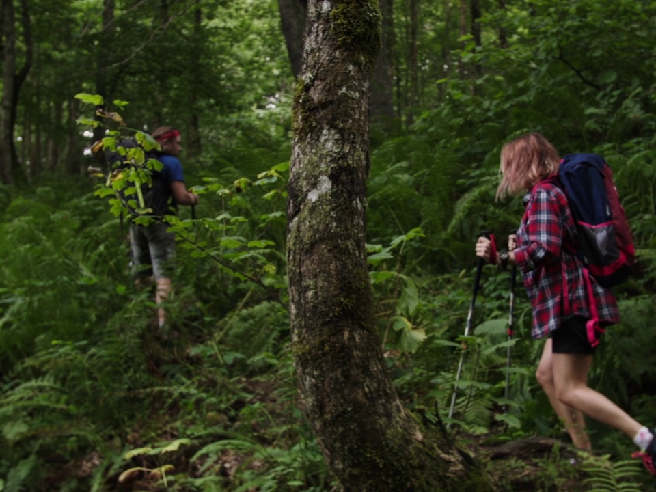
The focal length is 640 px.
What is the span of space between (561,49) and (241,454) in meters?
5.63

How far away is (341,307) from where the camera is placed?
2507 mm

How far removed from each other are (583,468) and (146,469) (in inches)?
118

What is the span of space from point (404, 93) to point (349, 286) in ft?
56.8

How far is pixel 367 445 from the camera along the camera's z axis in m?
2.50

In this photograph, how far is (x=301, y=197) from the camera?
2.62m

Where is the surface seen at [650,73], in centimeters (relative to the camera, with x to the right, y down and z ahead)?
(373, -200, 735)

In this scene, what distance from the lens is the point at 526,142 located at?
3663mm

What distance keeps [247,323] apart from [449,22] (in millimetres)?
16015

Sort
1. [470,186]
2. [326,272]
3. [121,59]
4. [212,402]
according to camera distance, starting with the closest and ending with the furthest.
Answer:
[326,272] < [212,402] < [470,186] < [121,59]

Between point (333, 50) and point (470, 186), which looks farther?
point (470, 186)

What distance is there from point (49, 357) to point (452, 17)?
56.8ft

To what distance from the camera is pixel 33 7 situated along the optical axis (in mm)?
16384

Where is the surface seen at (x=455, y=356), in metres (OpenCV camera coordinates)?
(0.88, 0.76, 4.41)

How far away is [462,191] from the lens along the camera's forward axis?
7.05 m

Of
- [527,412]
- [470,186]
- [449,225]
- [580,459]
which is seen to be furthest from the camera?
[470,186]

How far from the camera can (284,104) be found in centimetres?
1919

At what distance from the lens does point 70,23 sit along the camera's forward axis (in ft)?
59.9

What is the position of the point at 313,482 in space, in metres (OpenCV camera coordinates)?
(-0.08, 1.37, 3.74)

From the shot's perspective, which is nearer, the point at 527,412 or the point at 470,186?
the point at 527,412

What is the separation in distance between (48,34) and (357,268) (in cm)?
1800

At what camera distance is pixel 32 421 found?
17.1ft

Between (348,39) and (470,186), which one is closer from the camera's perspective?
(348,39)
